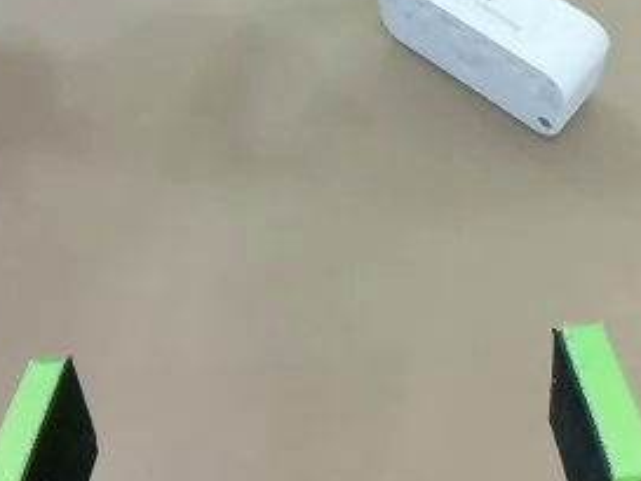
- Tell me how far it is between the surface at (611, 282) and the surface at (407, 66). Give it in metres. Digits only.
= 0.186
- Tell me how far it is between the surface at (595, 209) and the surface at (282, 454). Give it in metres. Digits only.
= 0.225
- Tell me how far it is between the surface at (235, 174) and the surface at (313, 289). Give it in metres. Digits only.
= 0.088
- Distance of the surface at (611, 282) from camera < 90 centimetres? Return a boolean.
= true
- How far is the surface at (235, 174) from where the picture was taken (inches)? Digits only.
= 20.3
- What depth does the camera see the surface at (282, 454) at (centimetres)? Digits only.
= 45.4
